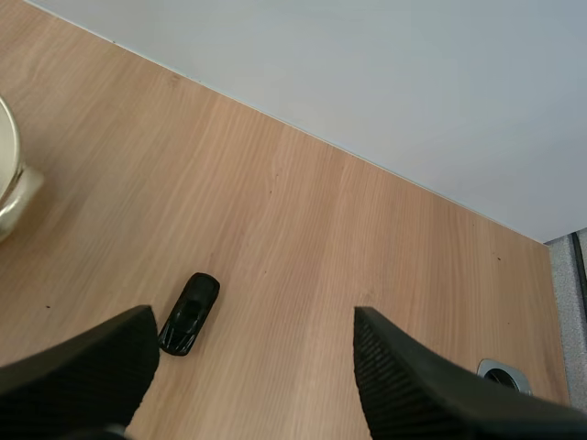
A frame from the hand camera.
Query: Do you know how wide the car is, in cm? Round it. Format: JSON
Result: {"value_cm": 3}
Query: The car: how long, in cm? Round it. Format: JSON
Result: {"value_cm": 7}
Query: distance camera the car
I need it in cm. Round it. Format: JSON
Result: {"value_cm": 28}
